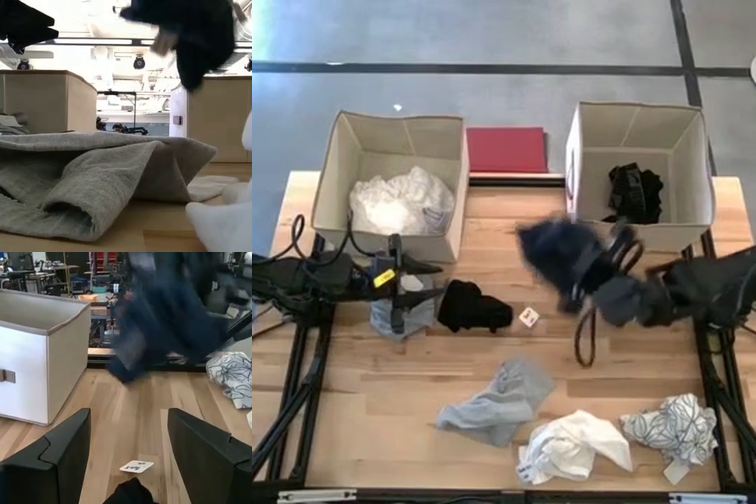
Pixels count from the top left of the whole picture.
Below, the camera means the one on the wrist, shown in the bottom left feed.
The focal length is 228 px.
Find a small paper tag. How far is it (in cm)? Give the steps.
Pixel: (136, 467)
Edges: (121, 466), (150, 466)
Size in pixels = 150 − 121 = 29 px
Physical size ≈ 4.7 cm
Distance from the camera = focal length × physical size ÷ size in pixels = 228 × 4.7 ÷ 29 = 37.0 cm
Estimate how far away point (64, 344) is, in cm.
44.8
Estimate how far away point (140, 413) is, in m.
0.506
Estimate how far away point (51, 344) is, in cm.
39.1
